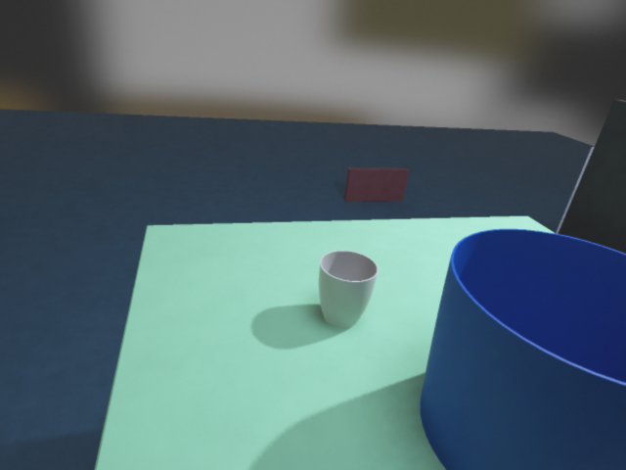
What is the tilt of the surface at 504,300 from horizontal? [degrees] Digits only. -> 86
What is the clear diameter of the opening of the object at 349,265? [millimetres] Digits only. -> 66
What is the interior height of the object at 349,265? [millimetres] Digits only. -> 74
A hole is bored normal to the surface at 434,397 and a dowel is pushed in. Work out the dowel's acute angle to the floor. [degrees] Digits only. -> 4
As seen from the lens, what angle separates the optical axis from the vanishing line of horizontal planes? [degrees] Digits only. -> 28
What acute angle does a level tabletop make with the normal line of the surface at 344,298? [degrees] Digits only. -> 4
